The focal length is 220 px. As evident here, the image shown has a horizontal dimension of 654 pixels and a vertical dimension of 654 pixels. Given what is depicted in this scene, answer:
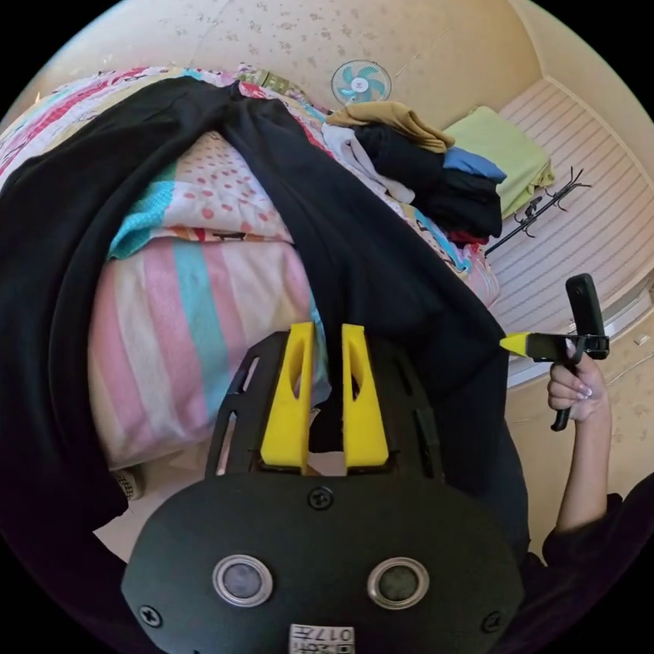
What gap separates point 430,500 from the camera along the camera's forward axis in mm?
42

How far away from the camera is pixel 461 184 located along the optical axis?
0.441 metres

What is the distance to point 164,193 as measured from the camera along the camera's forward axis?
0.098m

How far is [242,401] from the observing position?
3.07 inches

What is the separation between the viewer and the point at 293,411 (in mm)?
75

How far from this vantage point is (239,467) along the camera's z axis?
2.22 inches

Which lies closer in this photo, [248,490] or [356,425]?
[248,490]

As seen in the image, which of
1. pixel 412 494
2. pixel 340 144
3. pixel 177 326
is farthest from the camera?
pixel 340 144

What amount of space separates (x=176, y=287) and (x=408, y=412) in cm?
12.0

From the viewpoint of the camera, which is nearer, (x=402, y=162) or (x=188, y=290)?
(x=188, y=290)

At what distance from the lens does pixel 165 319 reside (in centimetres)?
8.7

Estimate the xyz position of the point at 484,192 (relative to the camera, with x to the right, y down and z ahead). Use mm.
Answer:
(434, -377, 434)

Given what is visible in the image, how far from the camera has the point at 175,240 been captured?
10.2 centimetres

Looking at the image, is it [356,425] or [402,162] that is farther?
[402,162]

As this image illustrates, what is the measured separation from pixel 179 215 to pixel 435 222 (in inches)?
26.78

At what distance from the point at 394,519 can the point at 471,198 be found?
27.45 inches

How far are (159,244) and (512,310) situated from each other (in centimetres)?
238.7

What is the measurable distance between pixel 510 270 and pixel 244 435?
233.6 cm

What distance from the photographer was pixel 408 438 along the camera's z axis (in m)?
0.065

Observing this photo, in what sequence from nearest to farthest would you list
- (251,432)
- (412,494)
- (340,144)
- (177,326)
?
(412,494), (251,432), (177,326), (340,144)

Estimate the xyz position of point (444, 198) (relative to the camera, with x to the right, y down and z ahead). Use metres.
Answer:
(0.317, -0.350, 0.479)

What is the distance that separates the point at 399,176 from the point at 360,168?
10.2 centimetres

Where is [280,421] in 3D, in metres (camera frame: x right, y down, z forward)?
(-0.016, 0.033, 0.072)
